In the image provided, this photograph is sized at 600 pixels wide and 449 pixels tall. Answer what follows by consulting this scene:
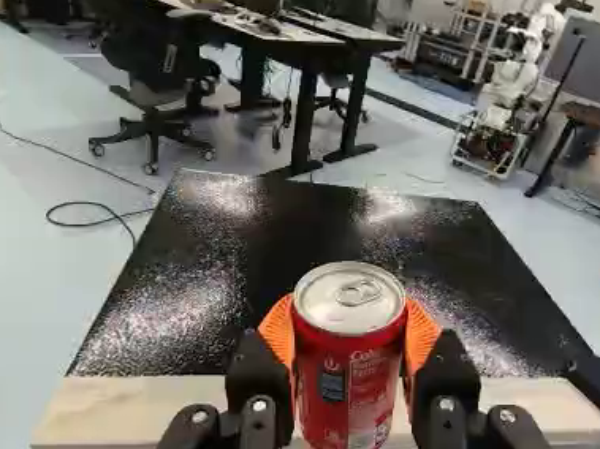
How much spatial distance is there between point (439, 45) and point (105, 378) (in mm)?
6424

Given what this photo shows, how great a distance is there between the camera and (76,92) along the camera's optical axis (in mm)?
3020

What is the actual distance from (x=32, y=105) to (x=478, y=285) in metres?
3.086

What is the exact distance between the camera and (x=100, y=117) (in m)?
2.706

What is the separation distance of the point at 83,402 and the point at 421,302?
0.988 ft

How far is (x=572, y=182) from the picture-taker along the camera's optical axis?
9.437ft

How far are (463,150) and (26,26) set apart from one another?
463.2 cm

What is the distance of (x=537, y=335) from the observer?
1.166ft

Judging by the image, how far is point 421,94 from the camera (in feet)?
16.298

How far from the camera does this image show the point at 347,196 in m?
0.562

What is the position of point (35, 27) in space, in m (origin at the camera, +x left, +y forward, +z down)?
(2.743, 4.476, -2.054)

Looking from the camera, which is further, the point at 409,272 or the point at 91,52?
the point at 91,52

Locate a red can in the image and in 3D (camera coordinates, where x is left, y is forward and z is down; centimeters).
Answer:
(349, 405), at (-2.4, 18.0, 9.0)

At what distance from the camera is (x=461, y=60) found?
5501 millimetres

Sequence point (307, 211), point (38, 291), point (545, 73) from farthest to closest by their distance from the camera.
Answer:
point (545, 73), point (38, 291), point (307, 211)

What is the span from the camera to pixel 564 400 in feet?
0.952

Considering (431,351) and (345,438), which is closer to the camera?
(431,351)

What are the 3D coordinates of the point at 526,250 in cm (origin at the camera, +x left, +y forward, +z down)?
(-131.6, 204.0, 15.0)
